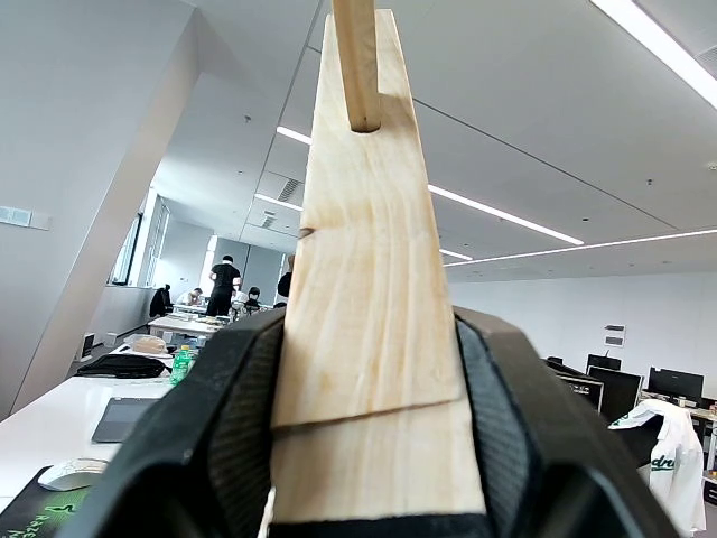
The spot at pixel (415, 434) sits 7.0cm from the camera.
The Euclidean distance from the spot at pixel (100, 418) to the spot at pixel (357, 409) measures 114.8cm.
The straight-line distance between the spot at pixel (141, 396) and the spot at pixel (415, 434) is 135.0cm.
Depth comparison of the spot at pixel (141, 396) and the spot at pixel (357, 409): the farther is the spot at pixel (141, 396).
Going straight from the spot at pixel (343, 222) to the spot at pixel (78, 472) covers 81.0cm.
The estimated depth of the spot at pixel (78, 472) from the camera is 61.5cm.
